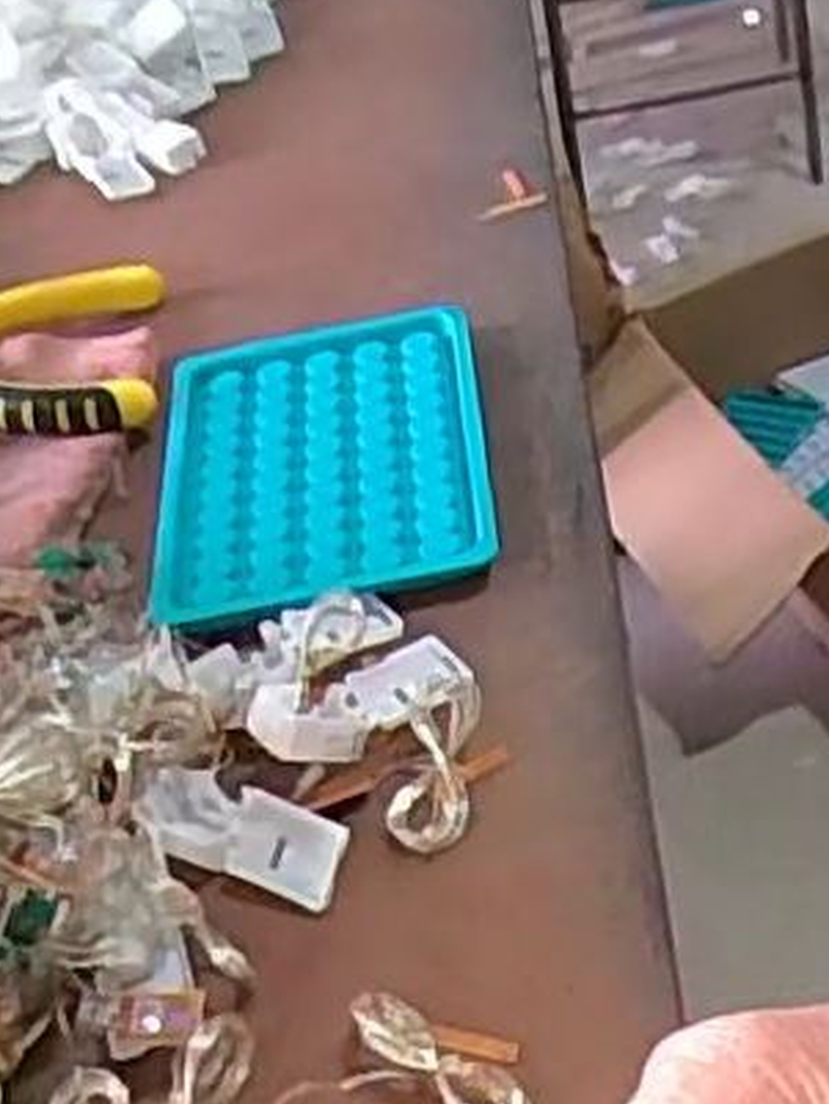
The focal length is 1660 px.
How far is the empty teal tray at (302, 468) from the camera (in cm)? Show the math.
Opposite edges: (158, 501), (487, 438)
Physical size ≈ 10.0 cm
Size in pixels = √((487 − 158)² + (501 − 438)²) = 335 px
Depth = focal length × physical size / size in pixels = 1660 × 10.0 / 335 = 49.6 cm
